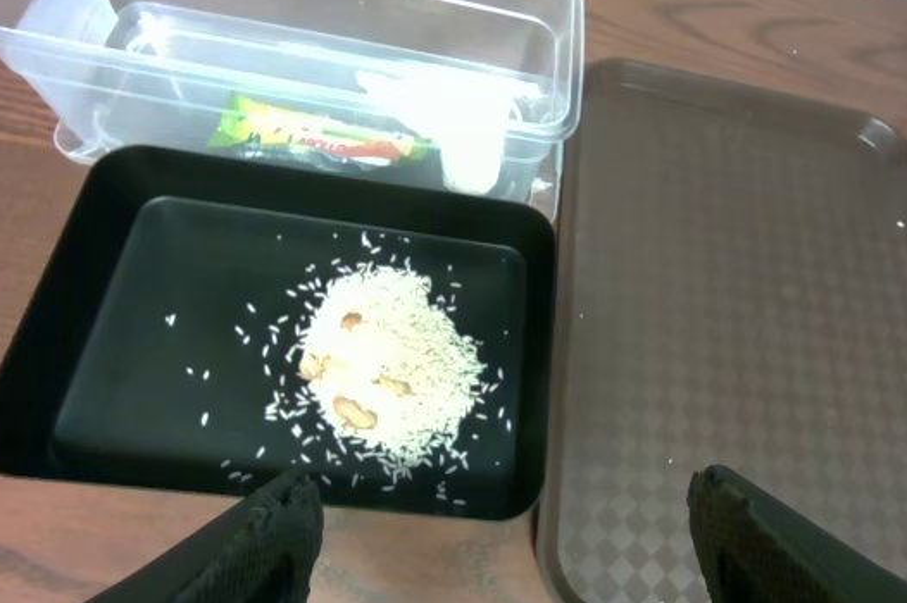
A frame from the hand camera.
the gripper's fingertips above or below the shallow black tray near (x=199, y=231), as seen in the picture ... below
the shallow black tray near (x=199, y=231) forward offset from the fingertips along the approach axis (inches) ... 10
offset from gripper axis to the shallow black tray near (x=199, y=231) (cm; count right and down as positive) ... -19, 4
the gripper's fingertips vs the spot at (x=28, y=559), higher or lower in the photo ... higher
